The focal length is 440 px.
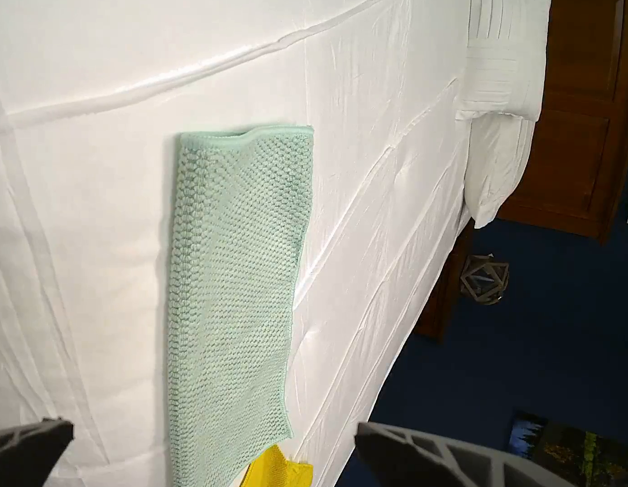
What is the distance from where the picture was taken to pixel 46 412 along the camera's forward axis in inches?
7.91

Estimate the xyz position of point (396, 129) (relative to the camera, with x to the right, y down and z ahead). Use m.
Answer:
(0.122, -0.167, 0.689)

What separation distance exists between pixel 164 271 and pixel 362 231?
42.6 centimetres

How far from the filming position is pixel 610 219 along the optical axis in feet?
6.595

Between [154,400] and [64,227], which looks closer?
[64,227]

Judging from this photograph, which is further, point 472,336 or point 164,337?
point 472,336

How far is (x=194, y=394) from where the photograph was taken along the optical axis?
0.258 m

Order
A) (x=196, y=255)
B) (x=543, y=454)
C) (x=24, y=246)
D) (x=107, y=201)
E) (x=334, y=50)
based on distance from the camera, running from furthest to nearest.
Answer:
(x=543, y=454)
(x=334, y=50)
(x=196, y=255)
(x=107, y=201)
(x=24, y=246)

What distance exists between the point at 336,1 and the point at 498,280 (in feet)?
6.980

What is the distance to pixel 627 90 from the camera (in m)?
1.784

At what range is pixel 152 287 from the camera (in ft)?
0.705

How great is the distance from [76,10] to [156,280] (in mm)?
125

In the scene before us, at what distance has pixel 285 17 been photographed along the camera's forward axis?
295 mm

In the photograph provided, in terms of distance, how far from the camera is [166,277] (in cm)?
22.2

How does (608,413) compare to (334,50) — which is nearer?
(334,50)

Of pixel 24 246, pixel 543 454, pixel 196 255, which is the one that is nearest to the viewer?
pixel 24 246

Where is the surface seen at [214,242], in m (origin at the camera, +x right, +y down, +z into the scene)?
(-0.052, -0.002, 0.237)

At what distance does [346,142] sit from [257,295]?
9.22 inches

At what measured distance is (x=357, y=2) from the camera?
0.441 meters

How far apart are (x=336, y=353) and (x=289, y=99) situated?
394 mm

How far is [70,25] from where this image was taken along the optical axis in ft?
0.502

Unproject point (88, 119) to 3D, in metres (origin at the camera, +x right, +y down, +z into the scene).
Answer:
(-0.088, -0.052, 0.167)

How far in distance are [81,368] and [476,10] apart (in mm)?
1230
